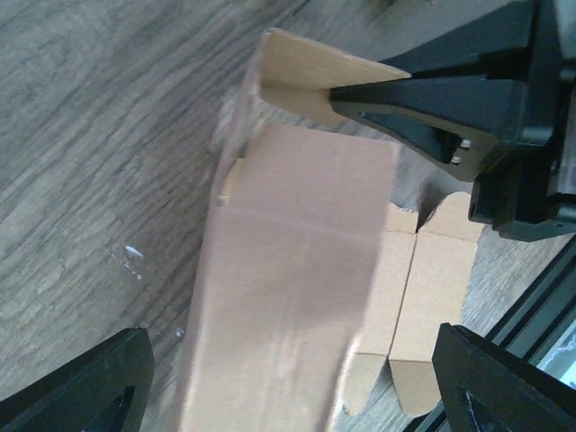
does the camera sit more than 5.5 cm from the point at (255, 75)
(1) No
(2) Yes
2
